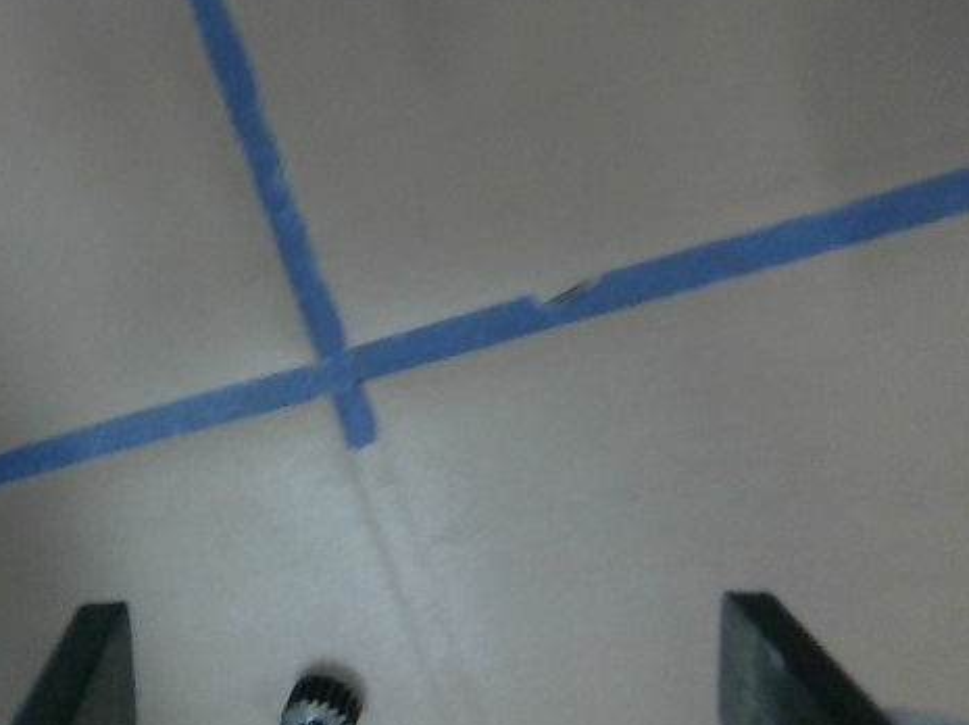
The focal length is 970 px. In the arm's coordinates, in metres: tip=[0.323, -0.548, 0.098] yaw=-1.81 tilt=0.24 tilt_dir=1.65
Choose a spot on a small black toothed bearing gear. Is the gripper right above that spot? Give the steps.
Small black toothed bearing gear: pixel (317, 719)
Where the gripper would land: (479, 420)
Offset right in the picture ~ -0.047 m
Offset up in the picture ~ -0.096 m
Picture right, in the arm's axes = (cos(yaw), sin(yaw)) = (cos(-1.81), sin(-1.81)) = (-0.237, -0.972)
Picture up, in the arm's axes = (-sin(yaw), cos(yaw)) = (0.972, -0.237)
Move = offset right * picture right + offset up * picture up = -0.047 * (-0.237, -0.972) + (-0.096) * (0.972, -0.237) = (-0.082, 0.068) m
New position = tip + move = (0.323, -0.548) + (-0.082, 0.068) = (0.241, -0.480) m
Length of the move = sqrt((-0.082)**2 + 0.068**2) = 0.107 m
Lined up (within 0.02 m)? 0.107 >= 0.02, so no
